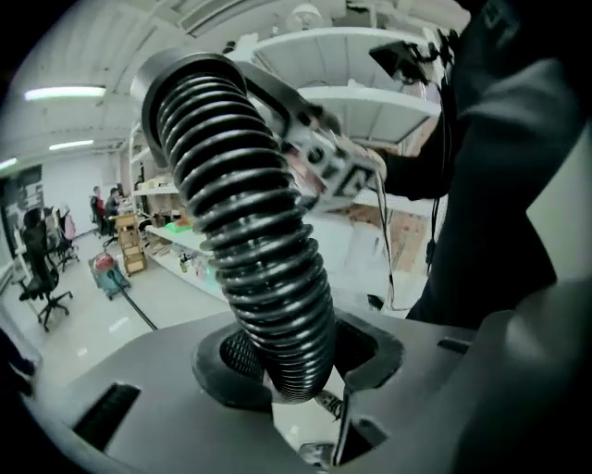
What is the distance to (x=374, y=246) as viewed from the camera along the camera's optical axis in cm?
73.9

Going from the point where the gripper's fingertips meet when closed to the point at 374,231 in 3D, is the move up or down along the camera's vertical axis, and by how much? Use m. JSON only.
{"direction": "up", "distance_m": 0.081}

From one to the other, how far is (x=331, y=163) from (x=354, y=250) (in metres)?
0.729

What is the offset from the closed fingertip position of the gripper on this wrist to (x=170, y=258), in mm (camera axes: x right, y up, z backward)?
(-1646, -231, -1318)

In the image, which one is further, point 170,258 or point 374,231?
point 170,258

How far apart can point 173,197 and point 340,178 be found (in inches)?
111.69

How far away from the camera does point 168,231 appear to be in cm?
117.7

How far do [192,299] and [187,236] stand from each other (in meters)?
0.648

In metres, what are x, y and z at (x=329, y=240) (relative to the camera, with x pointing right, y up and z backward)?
(0.157, -0.017, -0.671)

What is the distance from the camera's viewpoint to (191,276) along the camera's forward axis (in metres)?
1.243

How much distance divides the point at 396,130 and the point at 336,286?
1014 mm

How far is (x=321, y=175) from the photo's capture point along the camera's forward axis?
12.4 centimetres

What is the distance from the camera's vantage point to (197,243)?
1.045 meters

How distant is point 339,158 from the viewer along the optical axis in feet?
0.353

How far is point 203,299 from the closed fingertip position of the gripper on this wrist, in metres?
1.559

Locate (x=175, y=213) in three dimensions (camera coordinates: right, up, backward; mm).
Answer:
(-1689, 324, -1556)

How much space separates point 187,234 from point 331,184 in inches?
59.90

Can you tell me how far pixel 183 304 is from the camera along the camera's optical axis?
1.086 m

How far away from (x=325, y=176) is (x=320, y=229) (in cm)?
55.7

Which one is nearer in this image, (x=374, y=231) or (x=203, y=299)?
(x=374, y=231)

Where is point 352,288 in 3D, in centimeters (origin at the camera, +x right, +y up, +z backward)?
(29.8, -27.9, -69.9)

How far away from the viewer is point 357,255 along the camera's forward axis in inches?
30.08

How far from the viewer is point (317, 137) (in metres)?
0.109
